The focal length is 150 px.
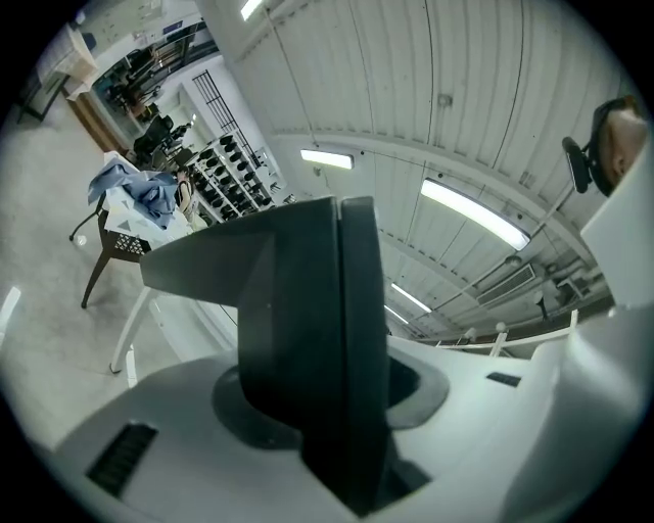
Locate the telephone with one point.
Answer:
(308,328)

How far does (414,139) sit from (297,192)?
3.448m

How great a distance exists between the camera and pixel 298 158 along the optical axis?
3162 mm

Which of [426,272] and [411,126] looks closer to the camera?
[411,126]

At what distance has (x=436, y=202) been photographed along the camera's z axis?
174.1 centimetres

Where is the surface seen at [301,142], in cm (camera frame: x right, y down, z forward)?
(-51.6, -237.0, 263.1)

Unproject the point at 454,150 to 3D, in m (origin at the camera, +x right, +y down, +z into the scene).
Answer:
(1.273, -1.113, 1.098)

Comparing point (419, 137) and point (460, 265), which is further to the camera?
point (460, 265)

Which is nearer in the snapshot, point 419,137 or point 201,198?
point 419,137

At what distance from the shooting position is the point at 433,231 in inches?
83.78

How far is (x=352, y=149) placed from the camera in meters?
2.060

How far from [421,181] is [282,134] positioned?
280.9cm

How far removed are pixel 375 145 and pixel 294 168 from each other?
2707 millimetres

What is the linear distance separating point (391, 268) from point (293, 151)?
382.6cm

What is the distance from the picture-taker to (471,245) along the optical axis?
172.5cm

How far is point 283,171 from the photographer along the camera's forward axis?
358.5 cm

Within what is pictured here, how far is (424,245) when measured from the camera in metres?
2.505

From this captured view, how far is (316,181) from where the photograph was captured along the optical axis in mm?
3457
